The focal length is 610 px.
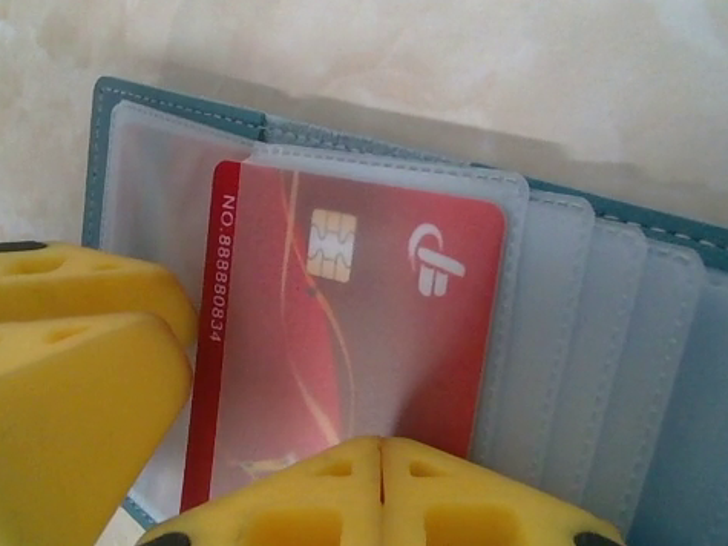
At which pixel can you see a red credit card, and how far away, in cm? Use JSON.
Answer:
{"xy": [376, 313], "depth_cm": 9.3}

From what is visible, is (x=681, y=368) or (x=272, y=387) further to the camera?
(x=272, y=387)

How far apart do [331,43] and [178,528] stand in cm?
8.4

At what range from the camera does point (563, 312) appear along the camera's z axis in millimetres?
81

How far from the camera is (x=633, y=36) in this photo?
0.258 feet

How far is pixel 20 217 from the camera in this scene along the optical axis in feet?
0.64

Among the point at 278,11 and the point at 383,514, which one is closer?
the point at 383,514

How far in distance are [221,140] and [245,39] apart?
0.074 ft

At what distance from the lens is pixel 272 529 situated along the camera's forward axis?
73 millimetres

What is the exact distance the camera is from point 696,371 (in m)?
0.07

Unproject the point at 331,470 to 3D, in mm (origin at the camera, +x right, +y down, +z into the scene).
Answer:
(-4, 26, 82)

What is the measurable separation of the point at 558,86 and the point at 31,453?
0.09 meters

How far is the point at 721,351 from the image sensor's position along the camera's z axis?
71 mm

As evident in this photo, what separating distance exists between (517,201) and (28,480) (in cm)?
7.3

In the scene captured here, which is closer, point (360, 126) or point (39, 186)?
point (360, 126)

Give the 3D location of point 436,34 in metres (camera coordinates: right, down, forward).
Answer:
(0.012, -0.039, 0.097)

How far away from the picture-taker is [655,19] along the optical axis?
3.02 inches

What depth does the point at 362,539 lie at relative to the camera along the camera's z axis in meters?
0.06
